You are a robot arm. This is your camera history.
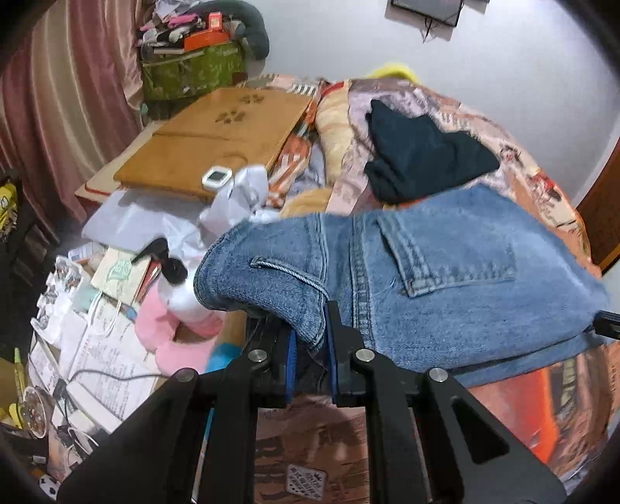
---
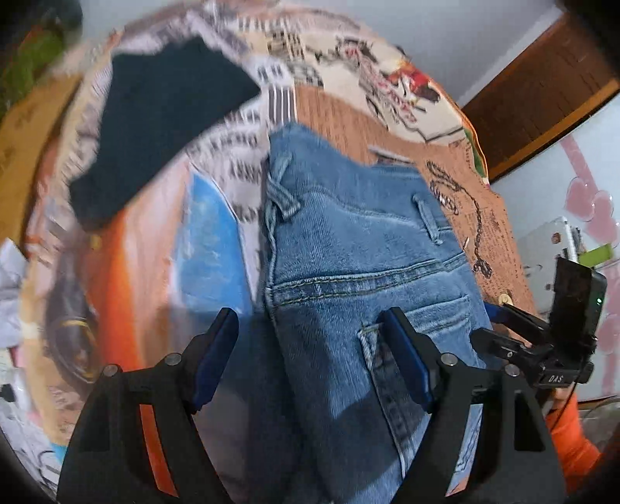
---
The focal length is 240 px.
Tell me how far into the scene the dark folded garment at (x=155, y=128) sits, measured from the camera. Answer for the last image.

187 mm.

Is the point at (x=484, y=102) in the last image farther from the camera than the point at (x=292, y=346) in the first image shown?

Yes.

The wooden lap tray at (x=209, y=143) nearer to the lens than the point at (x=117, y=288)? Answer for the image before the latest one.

No.

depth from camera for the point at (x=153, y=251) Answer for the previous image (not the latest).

183 mm.

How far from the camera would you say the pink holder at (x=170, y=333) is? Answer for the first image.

285 mm.

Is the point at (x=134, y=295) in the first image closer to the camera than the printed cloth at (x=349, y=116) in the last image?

No.

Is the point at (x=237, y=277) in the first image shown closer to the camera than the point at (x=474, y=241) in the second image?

Yes.

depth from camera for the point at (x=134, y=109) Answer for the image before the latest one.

902 mm.

